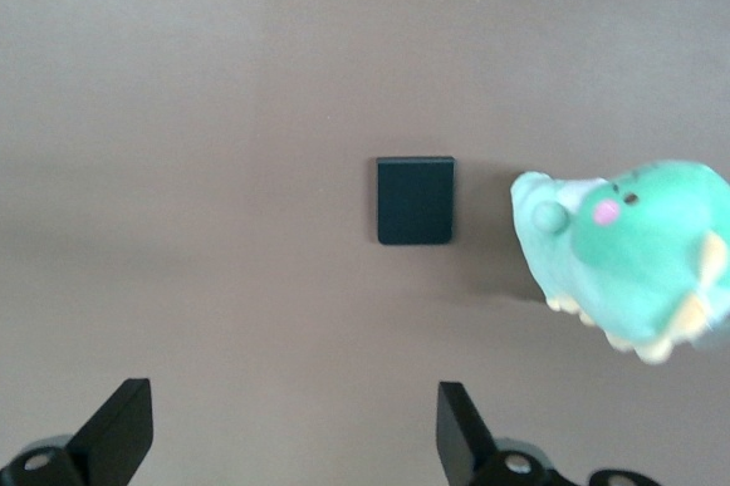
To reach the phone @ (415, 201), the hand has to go right.
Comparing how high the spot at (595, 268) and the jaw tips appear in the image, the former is higher.
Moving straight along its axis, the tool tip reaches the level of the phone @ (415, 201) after 30.7 centimeters.
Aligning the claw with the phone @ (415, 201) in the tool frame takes 9.4 centimeters right and 3.9 centimeters up.
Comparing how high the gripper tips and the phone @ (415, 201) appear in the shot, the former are lower.
